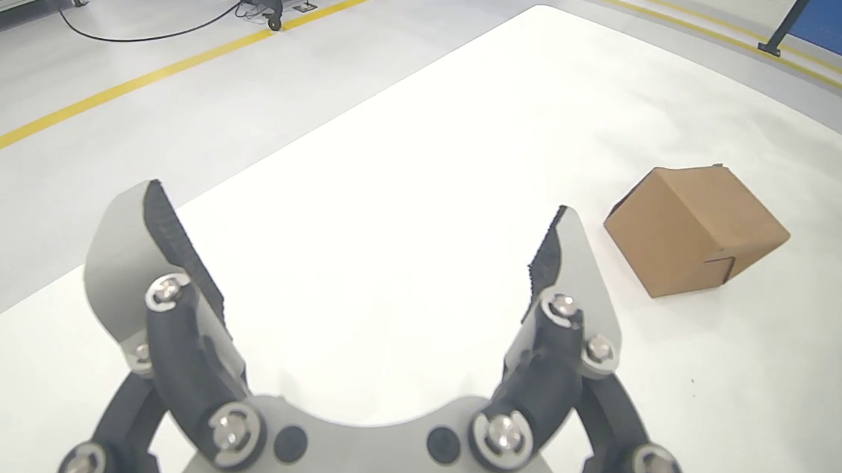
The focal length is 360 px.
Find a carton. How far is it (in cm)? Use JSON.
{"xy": [692, 240], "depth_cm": 26.0}
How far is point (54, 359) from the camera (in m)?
0.237
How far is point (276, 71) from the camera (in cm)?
170.4
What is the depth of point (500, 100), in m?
0.490
